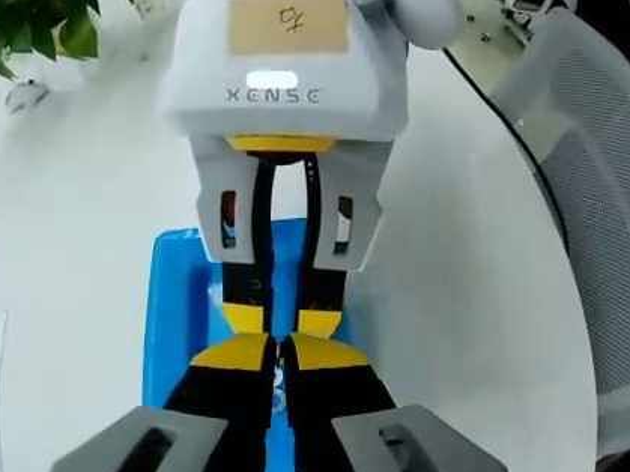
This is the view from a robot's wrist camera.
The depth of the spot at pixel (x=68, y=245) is 25.3 cm.
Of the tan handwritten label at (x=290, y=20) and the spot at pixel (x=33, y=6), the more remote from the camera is the spot at pixel (x=33, y=6).
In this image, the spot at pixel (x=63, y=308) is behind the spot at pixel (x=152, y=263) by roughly 3.3 cm.
